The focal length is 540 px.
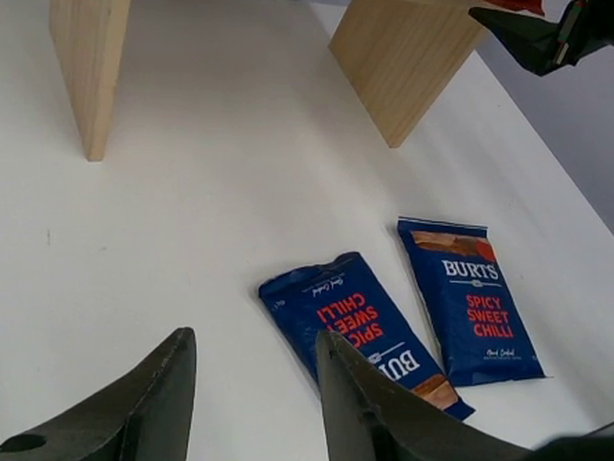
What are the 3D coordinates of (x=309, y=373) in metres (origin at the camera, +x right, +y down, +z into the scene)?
(0.001, 0.127, 0.474)

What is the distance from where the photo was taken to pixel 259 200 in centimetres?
57.4

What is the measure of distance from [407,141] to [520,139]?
24.0cm

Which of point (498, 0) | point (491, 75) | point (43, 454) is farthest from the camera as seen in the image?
point (491, 75)

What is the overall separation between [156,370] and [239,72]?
2.059ft

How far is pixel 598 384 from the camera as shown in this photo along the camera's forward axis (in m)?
0.622

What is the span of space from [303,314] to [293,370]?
0.164ft

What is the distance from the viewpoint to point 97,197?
1.614ft

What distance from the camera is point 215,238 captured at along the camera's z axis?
52.0 cm

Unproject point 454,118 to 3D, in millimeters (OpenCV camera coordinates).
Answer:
(218, -165, 836)

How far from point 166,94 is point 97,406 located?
568mm

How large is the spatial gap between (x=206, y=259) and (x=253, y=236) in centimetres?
6.1

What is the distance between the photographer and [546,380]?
592 mm

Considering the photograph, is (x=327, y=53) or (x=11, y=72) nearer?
(x=11, y=72)

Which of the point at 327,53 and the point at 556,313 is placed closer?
the point at 556,313

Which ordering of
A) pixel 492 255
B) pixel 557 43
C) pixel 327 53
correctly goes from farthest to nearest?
pixel 327 53
pixel 492 255
pixel 557 43

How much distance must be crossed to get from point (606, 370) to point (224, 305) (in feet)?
1.526

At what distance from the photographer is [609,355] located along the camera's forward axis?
2.166 ft

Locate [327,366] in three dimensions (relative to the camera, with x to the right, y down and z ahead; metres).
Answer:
(0.005, 0.035, 0.138)

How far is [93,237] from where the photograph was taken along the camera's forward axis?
46.6cm

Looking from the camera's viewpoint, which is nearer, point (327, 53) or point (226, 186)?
point (226, 186)

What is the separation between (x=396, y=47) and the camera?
27.39 inches

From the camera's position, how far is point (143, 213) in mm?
503
